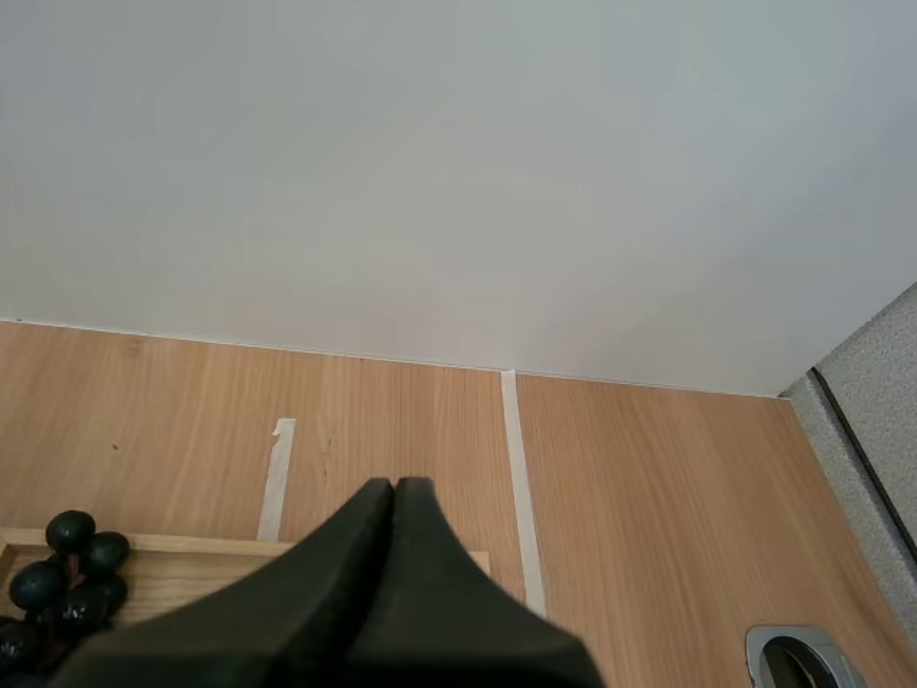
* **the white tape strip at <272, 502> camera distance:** 344 mm
